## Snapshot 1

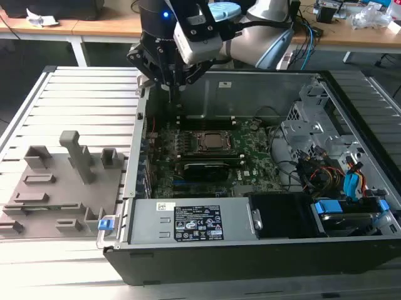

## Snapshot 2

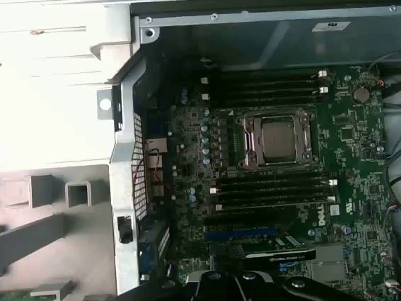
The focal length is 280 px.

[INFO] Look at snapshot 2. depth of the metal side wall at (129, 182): 8.1 in
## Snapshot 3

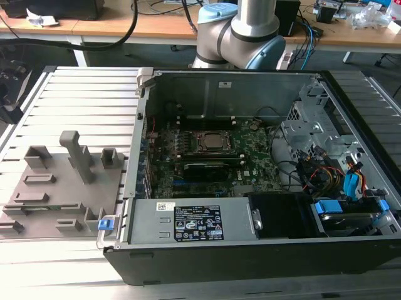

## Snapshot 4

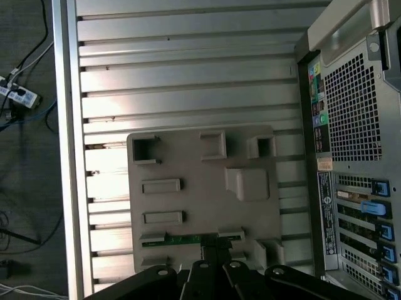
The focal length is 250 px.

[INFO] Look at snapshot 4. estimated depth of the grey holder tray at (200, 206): 14.2 in
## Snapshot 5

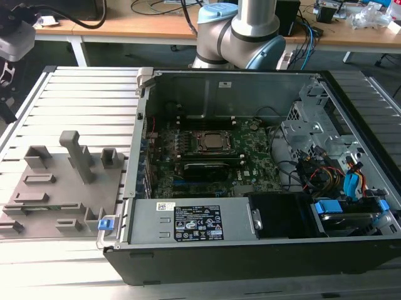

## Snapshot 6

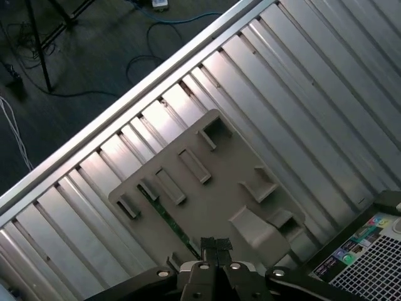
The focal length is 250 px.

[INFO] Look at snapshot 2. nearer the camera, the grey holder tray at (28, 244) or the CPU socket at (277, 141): the grey holder tray
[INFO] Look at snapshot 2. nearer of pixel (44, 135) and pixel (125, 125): pixel (125, 125)
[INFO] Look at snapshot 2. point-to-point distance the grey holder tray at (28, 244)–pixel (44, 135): 5.9 in
